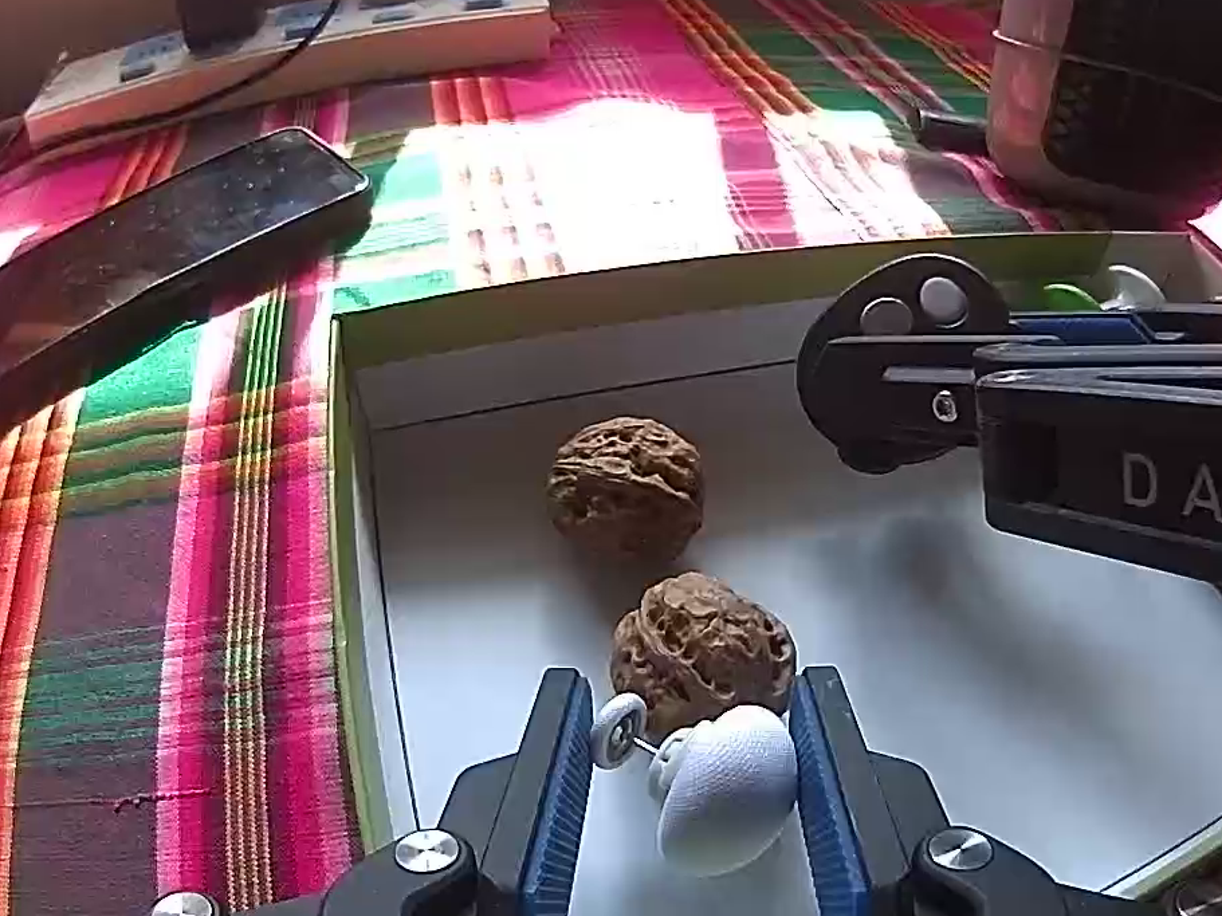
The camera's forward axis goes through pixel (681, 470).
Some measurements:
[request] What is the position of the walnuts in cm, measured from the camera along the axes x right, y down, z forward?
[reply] -1.1, 0.1, 14.6
